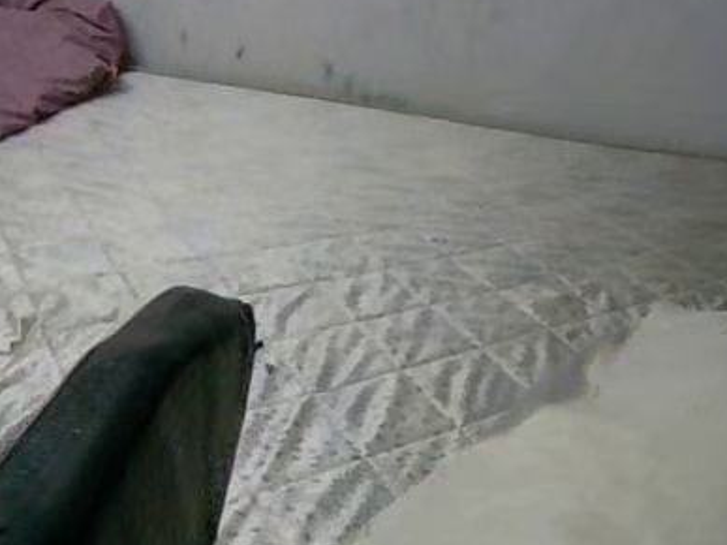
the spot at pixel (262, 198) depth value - 41.6 in
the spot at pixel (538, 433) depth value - 18.7 in
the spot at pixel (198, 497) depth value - 3.3 in
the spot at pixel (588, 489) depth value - 15.8 in
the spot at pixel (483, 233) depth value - 39.2 in
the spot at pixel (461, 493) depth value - 17.3 in
